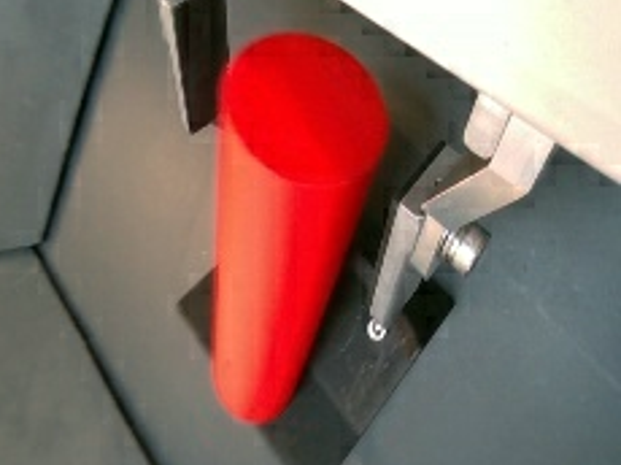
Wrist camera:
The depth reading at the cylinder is 11.9 cm.
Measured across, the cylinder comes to 4.6 cm.
